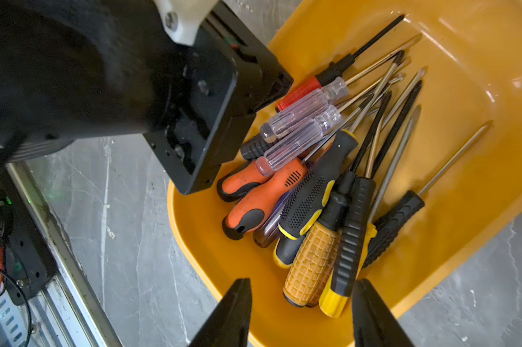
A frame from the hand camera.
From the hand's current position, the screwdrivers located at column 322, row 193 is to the right.
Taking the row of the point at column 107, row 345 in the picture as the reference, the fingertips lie above it.
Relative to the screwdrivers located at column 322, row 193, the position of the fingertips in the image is lower.
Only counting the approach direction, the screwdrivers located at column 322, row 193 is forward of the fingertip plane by 0.081 metres.
